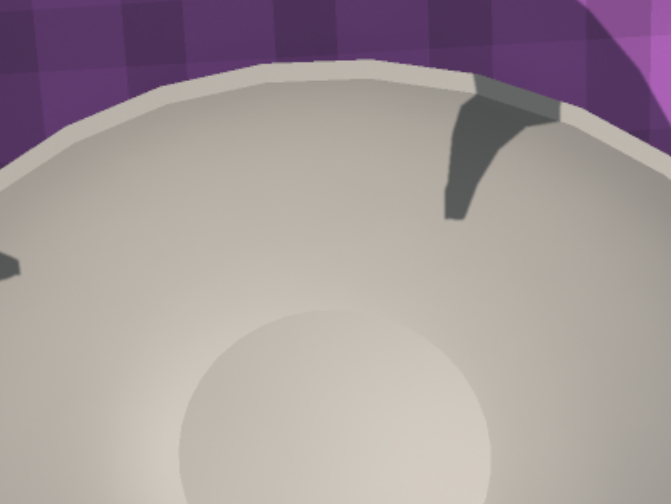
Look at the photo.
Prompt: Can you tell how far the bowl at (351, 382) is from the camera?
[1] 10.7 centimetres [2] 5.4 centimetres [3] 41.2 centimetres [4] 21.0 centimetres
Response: 4

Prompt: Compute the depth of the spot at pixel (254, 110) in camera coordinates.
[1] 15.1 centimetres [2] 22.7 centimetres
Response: 1

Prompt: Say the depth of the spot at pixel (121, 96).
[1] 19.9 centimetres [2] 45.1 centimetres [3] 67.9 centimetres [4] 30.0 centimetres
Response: 1

